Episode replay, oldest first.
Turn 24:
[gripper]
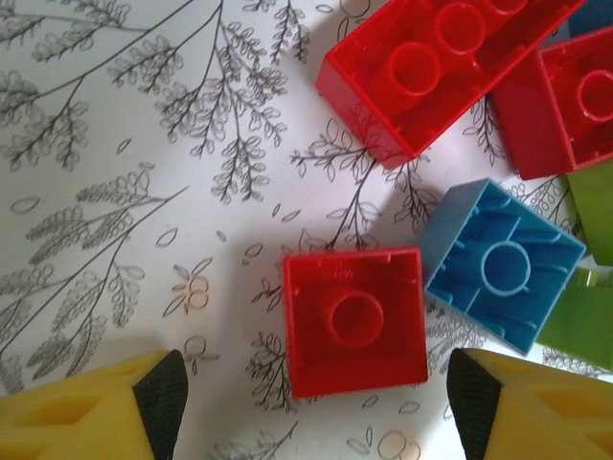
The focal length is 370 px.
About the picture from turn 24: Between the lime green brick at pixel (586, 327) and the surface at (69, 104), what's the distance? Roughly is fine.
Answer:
0.15 m
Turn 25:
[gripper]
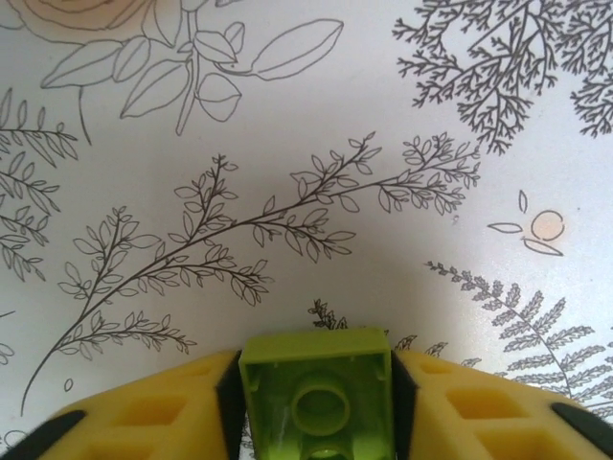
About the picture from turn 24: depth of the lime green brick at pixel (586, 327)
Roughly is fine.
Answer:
0.10 m
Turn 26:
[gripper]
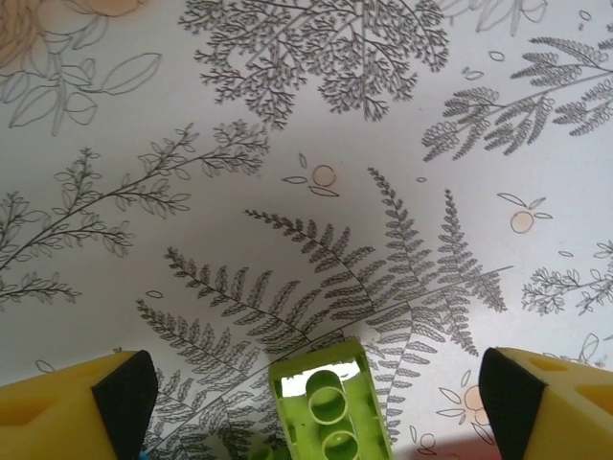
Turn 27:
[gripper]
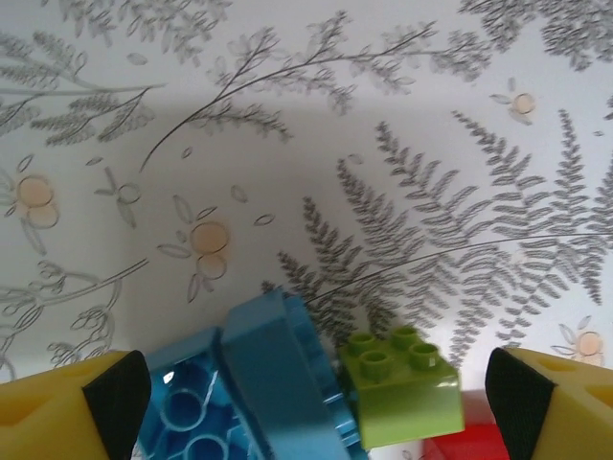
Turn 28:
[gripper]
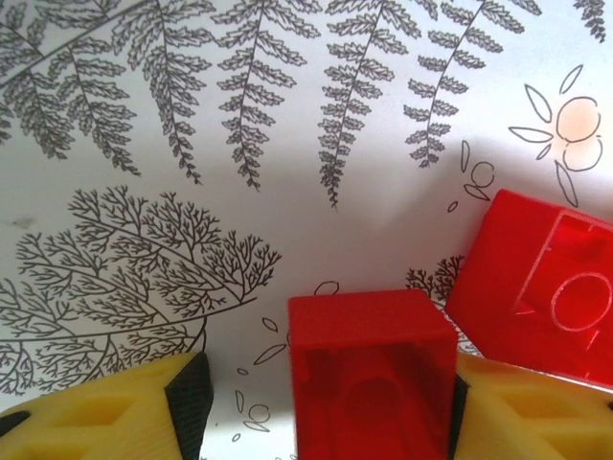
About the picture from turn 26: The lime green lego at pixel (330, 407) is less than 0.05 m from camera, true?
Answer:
No
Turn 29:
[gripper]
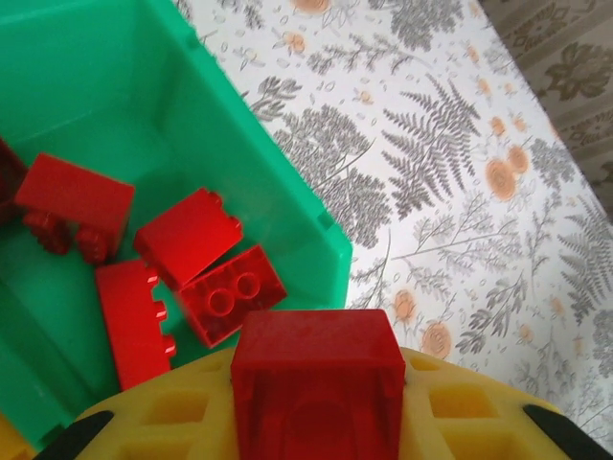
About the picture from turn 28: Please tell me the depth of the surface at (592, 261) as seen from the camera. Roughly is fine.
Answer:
0.08 m
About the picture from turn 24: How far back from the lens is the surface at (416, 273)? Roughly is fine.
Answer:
0.09 m
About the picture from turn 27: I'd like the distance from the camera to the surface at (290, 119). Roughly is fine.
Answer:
0.13 m
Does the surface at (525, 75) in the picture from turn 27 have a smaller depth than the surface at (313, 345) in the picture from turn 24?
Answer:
No
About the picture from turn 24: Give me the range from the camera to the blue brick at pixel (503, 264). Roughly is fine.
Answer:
0.10 m
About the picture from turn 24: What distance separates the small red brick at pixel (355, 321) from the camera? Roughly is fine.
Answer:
0.09 m
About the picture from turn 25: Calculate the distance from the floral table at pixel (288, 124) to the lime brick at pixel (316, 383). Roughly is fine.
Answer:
0.06 m
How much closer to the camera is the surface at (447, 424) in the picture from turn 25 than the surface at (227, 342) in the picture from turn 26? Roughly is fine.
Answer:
0.07 m
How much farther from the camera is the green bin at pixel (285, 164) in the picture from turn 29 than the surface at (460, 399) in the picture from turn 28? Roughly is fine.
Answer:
0.08 m
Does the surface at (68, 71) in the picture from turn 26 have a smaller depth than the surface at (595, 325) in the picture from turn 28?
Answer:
No
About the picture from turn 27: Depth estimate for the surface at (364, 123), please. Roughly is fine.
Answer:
0.13 m
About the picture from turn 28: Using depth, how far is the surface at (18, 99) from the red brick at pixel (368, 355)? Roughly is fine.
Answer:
0.08 m
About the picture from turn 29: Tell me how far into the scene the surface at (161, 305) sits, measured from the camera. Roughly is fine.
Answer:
0.16 m
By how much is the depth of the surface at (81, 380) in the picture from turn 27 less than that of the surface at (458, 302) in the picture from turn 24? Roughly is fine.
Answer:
0.03 m
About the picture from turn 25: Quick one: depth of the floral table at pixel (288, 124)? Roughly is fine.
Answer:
0.08 m
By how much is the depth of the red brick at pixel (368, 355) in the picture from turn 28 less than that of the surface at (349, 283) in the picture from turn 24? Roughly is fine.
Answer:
0.02 m
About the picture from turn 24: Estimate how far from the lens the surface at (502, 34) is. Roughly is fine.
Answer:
0.10 m
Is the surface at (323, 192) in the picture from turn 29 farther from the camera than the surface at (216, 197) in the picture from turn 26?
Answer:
Yes
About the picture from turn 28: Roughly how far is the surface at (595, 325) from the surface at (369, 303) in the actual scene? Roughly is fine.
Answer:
0.05 m
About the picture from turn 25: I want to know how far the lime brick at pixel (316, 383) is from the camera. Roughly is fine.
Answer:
0.08 m
